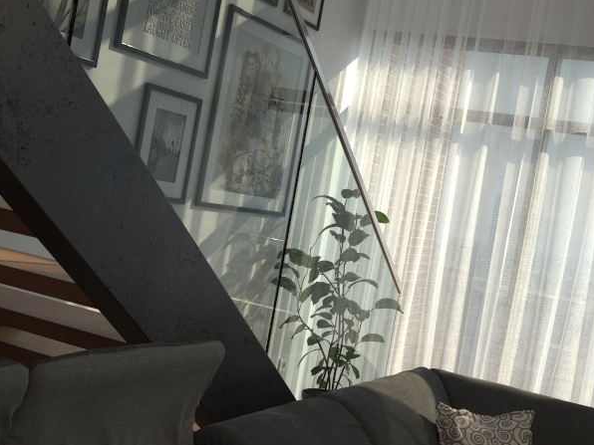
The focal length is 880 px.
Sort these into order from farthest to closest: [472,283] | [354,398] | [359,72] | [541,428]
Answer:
[359,72], [472,283], [541,428], [354,398]

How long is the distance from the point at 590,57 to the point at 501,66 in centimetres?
50

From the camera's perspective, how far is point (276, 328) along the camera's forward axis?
2.80m

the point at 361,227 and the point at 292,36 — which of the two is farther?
the point at 361,227

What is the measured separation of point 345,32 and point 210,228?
326cm

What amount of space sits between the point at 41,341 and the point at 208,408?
3.32 feet

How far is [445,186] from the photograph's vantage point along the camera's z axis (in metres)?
5.21

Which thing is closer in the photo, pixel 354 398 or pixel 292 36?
pixel 292 36

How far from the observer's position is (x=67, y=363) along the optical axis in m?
1.70

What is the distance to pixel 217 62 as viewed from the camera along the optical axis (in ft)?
7.48

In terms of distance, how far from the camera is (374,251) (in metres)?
3.38

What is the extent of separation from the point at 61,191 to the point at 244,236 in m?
0.80

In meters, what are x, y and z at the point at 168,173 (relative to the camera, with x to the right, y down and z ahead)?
(-0.31, -0.12, 2.18)

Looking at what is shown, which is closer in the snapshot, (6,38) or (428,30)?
(6,38)

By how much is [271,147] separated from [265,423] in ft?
2.58

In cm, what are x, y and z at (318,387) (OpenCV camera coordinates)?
(8, 59, 314)

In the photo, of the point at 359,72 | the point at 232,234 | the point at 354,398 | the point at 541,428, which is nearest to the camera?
the point at 232,234

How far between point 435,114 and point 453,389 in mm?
2257

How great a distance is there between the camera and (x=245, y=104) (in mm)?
2427

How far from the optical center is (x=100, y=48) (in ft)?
6.24

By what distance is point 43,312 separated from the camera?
9.22 ft

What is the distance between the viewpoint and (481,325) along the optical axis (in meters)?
4.95

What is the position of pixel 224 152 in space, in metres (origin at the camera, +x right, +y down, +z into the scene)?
(-0.19, -0.19, 2.38)
